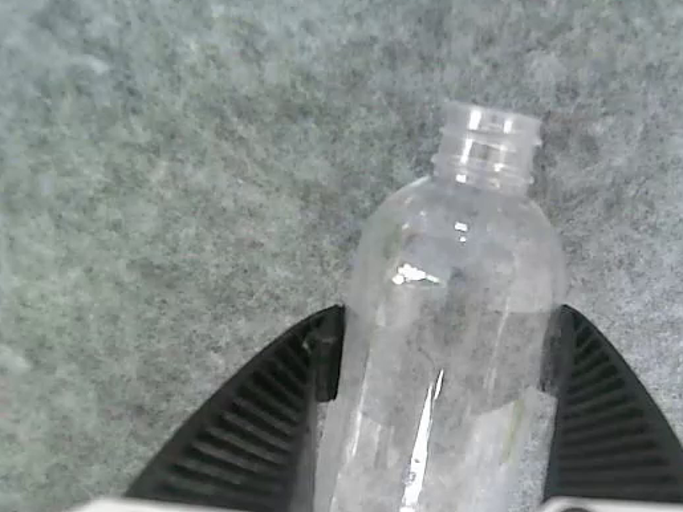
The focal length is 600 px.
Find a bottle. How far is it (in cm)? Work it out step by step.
Pixel: (436, 415)
Edge pixels: (348, 318), (543, 352)
Apparent span = √((543 − 348)² + (352 − 318)²) = 198 px
True span ≈ 4.6 cm
Distance = focal length × true span ÷ apparent span = 600 × 4.6 ÷ 198 = 13.9 cm
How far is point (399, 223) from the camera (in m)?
0.14
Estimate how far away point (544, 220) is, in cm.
14.2
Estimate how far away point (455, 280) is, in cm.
13.2
